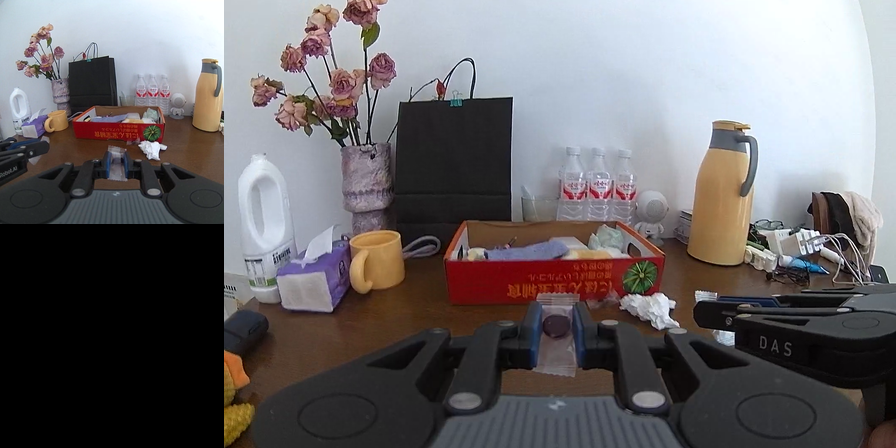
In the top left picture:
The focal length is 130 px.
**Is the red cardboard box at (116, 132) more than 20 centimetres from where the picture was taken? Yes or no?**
Yes

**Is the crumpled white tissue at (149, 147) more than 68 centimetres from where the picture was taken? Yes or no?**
No

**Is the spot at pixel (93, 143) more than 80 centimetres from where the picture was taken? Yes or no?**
No

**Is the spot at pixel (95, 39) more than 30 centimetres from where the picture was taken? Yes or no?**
Yes

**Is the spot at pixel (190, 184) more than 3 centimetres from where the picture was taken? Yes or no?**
Yes

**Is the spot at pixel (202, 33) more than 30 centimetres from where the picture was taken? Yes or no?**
Yes

